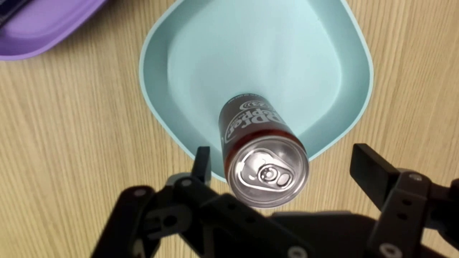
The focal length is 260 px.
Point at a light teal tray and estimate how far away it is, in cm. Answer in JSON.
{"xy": [258, 53], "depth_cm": 24.8}
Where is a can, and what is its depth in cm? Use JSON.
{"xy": [251, 119], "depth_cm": 18.4}
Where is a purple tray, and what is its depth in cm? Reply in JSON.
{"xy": [47, 30], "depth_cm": 22.3}
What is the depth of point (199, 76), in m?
0.25
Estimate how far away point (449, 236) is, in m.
0.11
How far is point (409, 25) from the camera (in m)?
0.26
